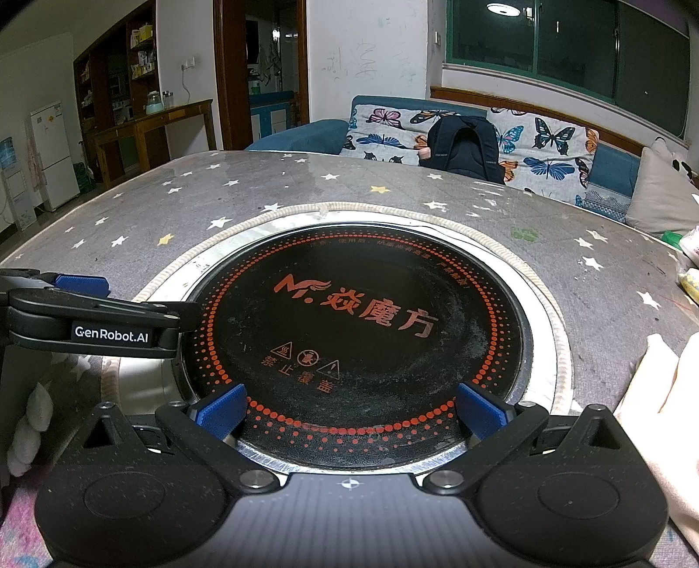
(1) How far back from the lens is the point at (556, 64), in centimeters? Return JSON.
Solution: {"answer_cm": 151.0}
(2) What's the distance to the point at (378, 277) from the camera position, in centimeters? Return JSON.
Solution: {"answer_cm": 23.6}
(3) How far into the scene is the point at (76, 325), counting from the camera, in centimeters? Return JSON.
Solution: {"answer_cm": 10.3}
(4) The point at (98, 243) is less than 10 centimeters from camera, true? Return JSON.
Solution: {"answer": false}
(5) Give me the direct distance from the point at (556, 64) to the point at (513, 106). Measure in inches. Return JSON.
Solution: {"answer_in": 28.0}
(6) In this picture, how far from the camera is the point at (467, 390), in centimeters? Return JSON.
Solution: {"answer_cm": 12.0}
